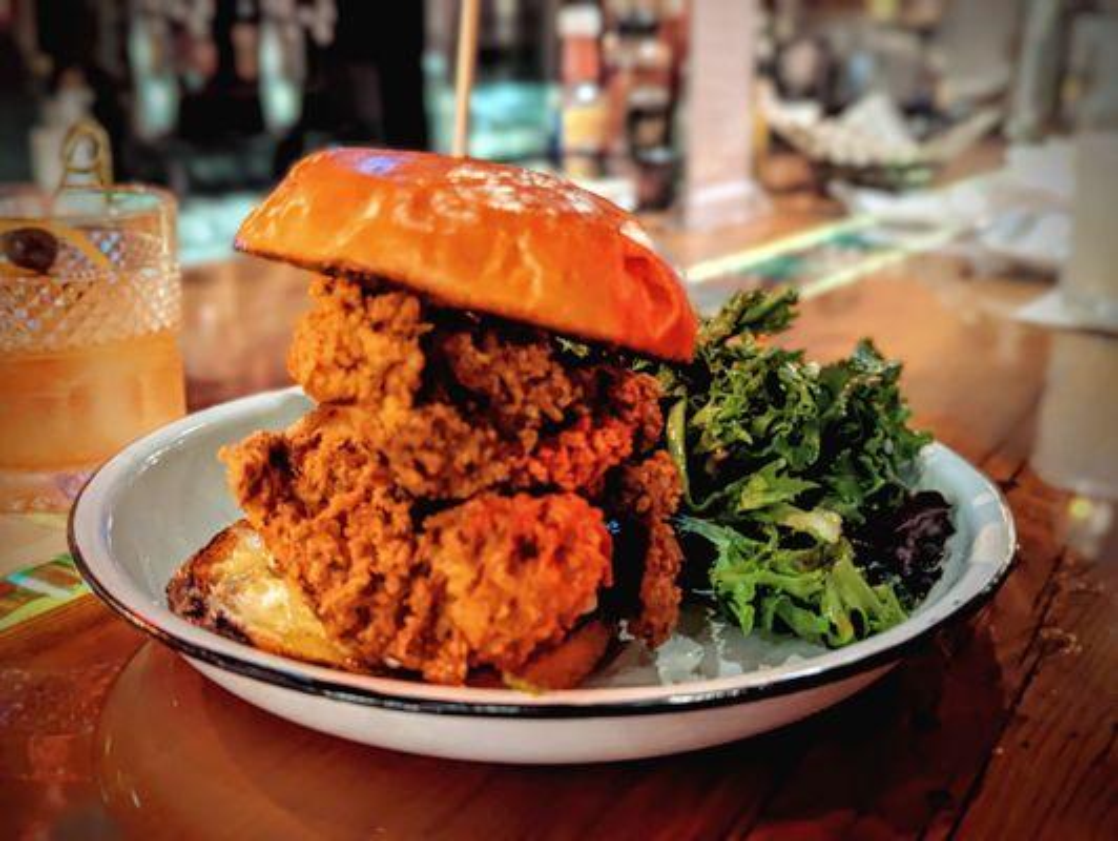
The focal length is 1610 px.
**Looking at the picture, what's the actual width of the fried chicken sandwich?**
11.4 centimeters

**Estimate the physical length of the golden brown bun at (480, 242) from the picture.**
10.8 centimeters

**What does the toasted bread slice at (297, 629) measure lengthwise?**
11.2 centimeters

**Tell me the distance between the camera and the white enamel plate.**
35.6 centimeters

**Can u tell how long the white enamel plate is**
20.7 centimeters

